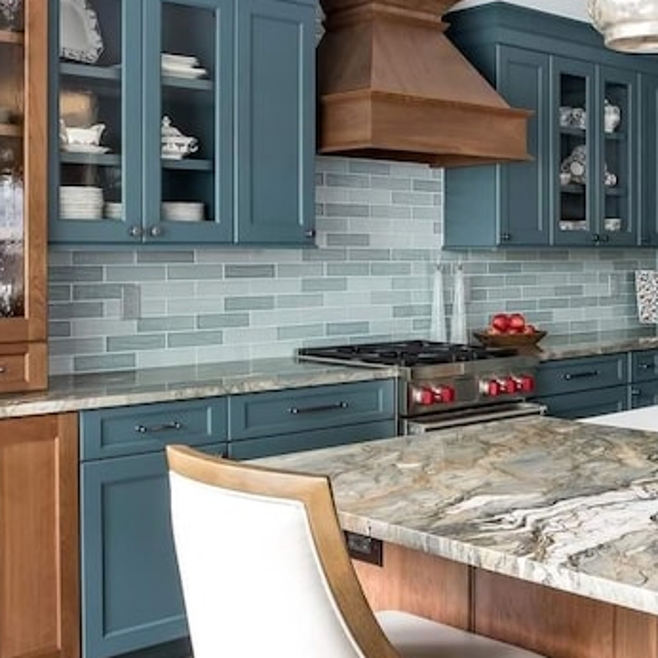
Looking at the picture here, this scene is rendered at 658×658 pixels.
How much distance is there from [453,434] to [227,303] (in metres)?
2.02

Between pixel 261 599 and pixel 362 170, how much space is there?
12.0 ft

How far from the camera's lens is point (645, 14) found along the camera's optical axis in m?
2.01

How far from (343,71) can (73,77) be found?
1.21 metres

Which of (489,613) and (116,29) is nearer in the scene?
(489,613)

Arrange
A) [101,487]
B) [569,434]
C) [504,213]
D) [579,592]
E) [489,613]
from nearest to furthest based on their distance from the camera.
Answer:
[579,592], [489,613], [569,434], [101,487], [504,213]

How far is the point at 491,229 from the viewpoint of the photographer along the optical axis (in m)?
5.25

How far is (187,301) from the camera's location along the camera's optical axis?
4580 millimetres

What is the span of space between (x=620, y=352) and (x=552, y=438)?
9.48 feet

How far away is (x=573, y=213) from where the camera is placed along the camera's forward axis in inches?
221

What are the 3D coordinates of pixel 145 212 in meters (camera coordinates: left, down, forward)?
(0.61, -0.39, 4.01)

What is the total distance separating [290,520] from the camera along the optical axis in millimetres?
1573

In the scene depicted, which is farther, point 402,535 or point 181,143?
point 181,143

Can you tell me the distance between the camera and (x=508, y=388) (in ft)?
15.6

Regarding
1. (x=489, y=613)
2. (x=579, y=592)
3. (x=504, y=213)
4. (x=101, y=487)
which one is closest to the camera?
(x=579, y=592)

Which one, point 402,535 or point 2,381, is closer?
point 402,535

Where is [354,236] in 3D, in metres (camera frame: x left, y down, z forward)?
(-0.11, -0.40, 5.14)

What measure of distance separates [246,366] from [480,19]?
6.27 ft

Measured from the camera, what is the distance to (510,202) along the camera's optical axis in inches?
208

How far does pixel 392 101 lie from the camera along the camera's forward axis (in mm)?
4486

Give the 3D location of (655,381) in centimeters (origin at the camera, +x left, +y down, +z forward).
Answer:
(-163, 26, 575)

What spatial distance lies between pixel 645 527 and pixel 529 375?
10.1 ft

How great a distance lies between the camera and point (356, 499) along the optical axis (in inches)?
84.0
